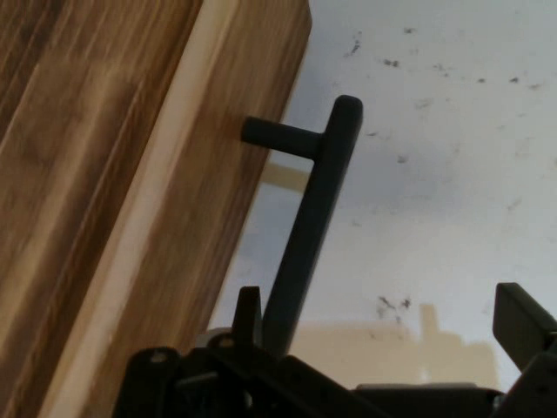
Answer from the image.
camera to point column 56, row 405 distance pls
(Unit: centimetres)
Around 19.0 cm.

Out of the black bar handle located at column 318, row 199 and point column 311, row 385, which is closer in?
Point column 311, row 385 is closer.

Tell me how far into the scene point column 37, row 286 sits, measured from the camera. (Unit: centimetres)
About 18.9 cm from the camera.

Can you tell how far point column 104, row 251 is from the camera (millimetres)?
The depth is 201 mm.

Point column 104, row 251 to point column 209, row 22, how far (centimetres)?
It comes to 10.3 cm.

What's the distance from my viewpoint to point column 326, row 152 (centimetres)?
The camera is 25.2 cm from point column 326, row 152.

